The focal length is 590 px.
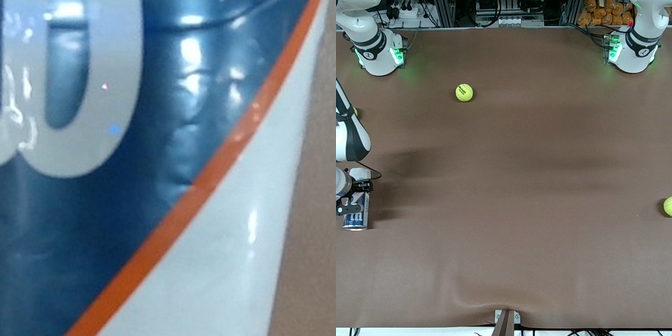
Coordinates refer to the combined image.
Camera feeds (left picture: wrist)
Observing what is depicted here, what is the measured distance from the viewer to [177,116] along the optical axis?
3.22 inches

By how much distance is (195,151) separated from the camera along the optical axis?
0.083 meters

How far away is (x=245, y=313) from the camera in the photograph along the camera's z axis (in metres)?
0.093

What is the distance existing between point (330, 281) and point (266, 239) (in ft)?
0.300

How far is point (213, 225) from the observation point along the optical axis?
87 millimetres

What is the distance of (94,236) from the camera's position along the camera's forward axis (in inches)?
3.31

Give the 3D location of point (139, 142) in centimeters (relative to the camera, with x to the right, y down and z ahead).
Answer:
(-0.4, -0.3, 8.2)

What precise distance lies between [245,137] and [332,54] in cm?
8.9

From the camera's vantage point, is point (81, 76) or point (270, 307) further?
point (270, 307)

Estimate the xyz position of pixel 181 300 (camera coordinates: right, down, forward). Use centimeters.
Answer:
(0.2, 2.0, 8.8)

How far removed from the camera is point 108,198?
0.083 m

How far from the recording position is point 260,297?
0.311 feet

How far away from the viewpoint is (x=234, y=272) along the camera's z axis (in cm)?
9.0

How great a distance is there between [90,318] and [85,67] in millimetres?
36

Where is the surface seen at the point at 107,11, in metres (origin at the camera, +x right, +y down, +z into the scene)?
(-0.008, -0.020, 0.079)

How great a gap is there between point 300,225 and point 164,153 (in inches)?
3.85

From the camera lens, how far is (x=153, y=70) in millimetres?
80

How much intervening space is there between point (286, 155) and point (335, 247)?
0.091m
